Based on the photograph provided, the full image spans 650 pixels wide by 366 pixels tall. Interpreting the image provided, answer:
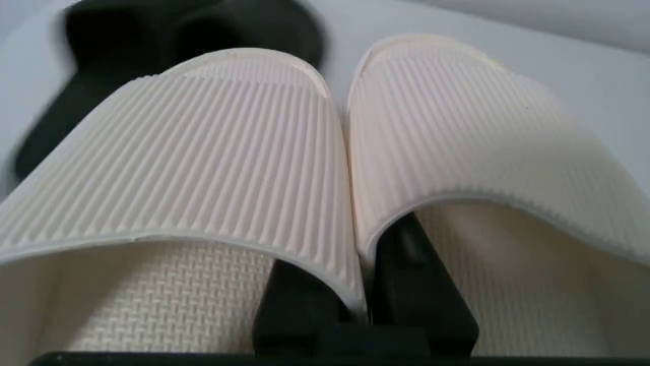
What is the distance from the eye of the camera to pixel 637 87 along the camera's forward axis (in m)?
0.307

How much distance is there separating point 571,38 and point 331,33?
239 millimetres

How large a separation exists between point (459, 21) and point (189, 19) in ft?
0.876

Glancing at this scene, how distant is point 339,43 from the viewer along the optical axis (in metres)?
0.323

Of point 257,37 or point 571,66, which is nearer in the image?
point 257,37

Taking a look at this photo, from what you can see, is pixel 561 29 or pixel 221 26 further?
pixel 561 29

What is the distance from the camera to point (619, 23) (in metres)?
0.303

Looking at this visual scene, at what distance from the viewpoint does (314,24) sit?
31.8 centimetres

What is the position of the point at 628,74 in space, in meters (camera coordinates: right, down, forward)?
(0.294, -0.102, 0.314)

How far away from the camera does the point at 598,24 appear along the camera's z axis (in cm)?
30.9

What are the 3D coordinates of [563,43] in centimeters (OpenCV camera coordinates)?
(24.2, -13.9, 32.8)

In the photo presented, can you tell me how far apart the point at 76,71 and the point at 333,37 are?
0.738ft

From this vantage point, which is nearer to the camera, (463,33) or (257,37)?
(257,37)

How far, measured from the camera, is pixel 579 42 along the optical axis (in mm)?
325

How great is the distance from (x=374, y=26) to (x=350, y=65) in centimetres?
5.7

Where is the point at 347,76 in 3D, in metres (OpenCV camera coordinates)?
(0.023, -0.098, 0.309)

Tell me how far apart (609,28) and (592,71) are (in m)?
0.040

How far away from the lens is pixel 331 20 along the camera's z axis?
13.19 inches

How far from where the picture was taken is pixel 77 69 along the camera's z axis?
0.264 meters

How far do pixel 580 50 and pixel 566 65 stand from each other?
30 mm

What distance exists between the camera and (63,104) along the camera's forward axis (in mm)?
250
